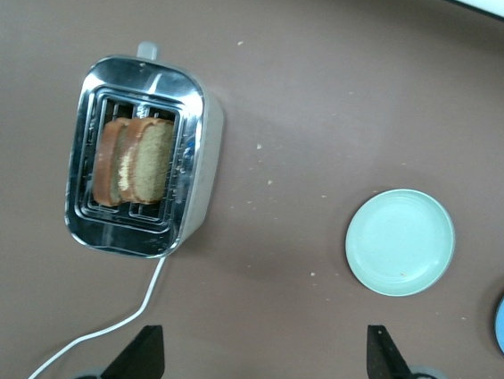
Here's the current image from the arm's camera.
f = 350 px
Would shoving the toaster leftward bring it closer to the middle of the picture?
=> no
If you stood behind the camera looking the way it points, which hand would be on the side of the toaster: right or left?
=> left
